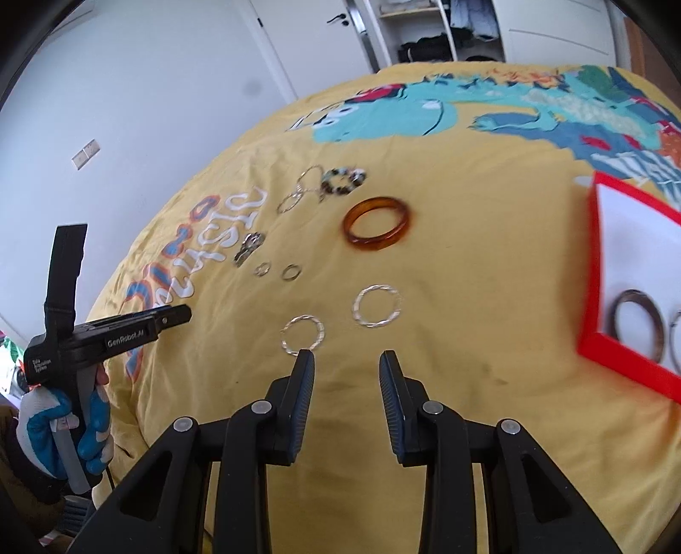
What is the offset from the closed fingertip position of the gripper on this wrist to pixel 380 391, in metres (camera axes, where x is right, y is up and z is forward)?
(0.022, -0.033, 0.042)

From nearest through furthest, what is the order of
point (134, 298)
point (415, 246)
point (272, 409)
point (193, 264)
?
point (272, 409) < point (415, 246) < point (193, 264) < point (134, 298)

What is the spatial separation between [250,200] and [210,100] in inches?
68.42

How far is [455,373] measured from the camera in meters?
0.160

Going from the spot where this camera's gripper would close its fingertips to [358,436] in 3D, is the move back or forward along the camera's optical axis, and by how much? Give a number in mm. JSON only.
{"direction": "forward", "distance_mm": 27}

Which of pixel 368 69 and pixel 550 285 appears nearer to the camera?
pixel 550 285

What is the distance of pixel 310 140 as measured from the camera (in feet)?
1.642

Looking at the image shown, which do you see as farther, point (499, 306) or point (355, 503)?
point (499, 306)

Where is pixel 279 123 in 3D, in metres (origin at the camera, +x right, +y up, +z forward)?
(-0.223, 0.559, 0.731)

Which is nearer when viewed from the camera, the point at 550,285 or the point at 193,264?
the point at 550,285

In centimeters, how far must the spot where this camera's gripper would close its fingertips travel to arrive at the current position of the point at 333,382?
6.6

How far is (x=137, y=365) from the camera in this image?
0.854 ft

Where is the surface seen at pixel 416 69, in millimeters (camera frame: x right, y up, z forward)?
(268, 849, 715)

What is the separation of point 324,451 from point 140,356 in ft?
0.945

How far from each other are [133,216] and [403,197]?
1577mm

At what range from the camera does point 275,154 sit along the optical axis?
0.510m

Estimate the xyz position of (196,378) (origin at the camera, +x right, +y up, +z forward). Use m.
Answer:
(-0.150, -0.087, 0.222)

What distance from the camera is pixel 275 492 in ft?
0.472

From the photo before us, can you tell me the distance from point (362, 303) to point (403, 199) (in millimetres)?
139

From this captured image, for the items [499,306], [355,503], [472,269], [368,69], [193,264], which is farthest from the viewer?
[368,69]

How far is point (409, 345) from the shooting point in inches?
7.25

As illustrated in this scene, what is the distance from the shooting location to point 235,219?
0.389 m

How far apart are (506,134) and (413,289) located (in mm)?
322

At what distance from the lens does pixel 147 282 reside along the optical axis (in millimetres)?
380

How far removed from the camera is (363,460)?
0.477 feet

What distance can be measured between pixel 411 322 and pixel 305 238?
0.544 feet

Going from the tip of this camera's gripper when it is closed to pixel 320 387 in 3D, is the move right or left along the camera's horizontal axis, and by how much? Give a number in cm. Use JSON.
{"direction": "left", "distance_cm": 2.0}
